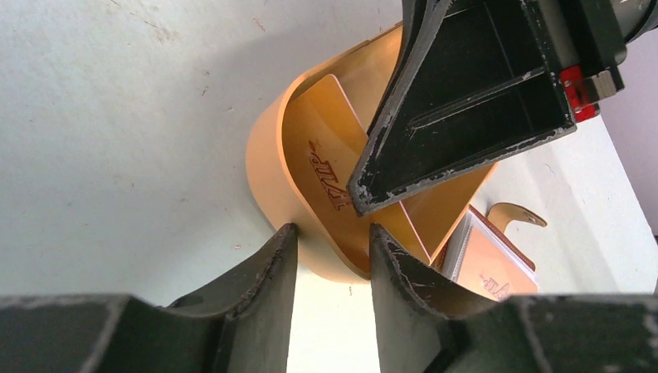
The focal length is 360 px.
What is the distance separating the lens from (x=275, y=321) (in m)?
0.087

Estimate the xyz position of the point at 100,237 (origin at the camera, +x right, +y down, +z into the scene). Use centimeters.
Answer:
(-8.4, 1.9, 13.2)

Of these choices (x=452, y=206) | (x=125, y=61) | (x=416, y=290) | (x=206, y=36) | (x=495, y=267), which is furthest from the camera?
(x=495, y=267)

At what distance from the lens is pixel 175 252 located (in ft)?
0.474

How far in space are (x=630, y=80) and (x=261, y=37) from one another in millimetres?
548

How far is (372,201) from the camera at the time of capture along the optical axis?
0.422ft

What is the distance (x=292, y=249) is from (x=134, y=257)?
6.4 centimetres

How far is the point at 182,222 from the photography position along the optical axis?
0.488ft

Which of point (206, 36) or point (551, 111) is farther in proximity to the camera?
point (206, 36)

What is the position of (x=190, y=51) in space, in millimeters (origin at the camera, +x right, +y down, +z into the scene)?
(-64, -62, 166)

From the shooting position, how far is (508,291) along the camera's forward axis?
239mm

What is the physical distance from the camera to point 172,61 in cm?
16.1

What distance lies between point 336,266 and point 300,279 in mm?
40

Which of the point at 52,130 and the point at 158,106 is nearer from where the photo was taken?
the point at 52,130

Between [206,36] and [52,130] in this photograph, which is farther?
[206,36]

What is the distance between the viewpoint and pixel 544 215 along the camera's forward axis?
323 mm

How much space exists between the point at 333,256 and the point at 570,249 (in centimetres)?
31.2

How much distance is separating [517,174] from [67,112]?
12.53 inches

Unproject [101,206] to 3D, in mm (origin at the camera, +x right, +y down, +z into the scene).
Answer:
(-85, 7, 134)

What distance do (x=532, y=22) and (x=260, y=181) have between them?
114 mm

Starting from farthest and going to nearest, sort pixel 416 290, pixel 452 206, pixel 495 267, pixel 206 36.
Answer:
pixel 495 267 → pixel 452 206 → pixel 206 36 → pixel 416 290

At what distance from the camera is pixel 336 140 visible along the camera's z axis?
15.2 cm

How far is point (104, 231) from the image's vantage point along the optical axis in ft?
0.435
